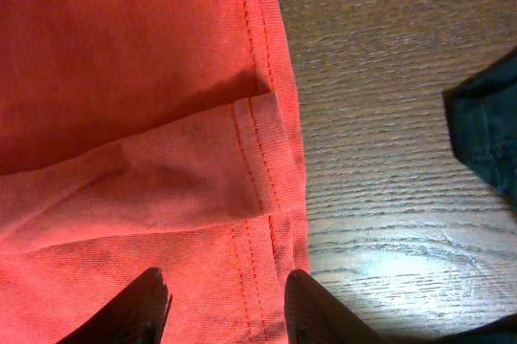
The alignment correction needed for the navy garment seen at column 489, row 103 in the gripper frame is 93 mm to the right and 48 mm up.
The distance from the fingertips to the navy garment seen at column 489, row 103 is 111 mm.
